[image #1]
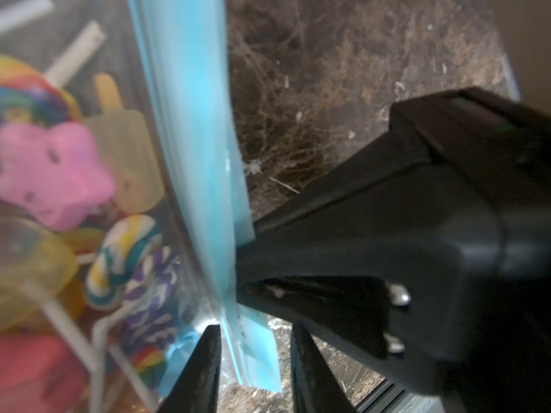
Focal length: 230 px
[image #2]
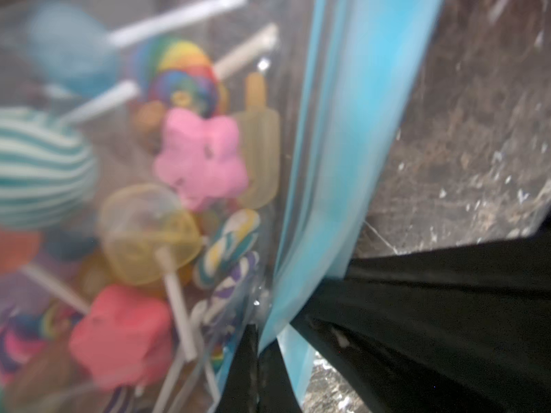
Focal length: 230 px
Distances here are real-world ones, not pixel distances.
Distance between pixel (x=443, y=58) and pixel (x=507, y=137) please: roughly 6.5 centimeters
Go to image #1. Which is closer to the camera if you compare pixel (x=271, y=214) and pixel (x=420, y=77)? pixel (x=271, y=214)
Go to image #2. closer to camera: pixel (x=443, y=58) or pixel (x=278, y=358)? pixel (x=278, y=358)
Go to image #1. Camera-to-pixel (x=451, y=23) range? roughly 13.8 centimeters
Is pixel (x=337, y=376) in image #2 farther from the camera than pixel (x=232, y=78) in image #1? yes
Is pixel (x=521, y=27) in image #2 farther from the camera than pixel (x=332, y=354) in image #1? no
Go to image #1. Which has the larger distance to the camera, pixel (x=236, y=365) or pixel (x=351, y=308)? pixel (x=236, y=365)
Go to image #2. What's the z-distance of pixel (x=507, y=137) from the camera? roughly 13.2 centimeters
